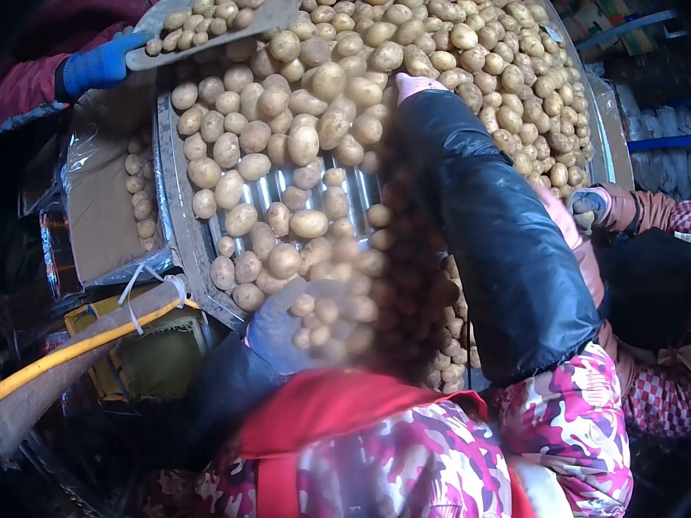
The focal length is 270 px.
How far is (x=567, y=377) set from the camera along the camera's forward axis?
125mm

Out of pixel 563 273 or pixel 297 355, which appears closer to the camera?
pixel 563 273

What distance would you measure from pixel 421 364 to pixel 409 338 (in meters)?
0.07

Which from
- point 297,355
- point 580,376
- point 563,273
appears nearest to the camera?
point 580,376

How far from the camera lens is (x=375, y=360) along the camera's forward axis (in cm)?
44.2

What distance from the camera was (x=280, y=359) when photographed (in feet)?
0.96

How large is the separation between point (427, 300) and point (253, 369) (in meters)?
0.30

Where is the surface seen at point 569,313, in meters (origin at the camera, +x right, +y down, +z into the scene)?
(0.163, 0.039, 0.140)

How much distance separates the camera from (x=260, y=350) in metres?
0.29

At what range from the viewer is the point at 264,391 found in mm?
274

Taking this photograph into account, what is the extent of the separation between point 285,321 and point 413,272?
213mm

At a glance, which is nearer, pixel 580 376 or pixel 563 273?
pixel 580 376

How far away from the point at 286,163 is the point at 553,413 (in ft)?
1.35

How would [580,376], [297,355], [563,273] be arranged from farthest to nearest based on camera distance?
[297,355] → [563,273] → [580,376]

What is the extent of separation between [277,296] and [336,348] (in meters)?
0.20

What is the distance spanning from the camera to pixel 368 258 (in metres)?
0.39

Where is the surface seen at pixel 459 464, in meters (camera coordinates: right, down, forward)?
(0.068, 0.125, 0.114)

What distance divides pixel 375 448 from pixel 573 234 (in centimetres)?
38.8

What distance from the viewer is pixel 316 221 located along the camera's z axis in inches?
14.42

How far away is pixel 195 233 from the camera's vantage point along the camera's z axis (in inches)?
14.13

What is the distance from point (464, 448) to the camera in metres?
0.13

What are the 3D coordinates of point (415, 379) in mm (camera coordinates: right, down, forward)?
(135, 236, 471)
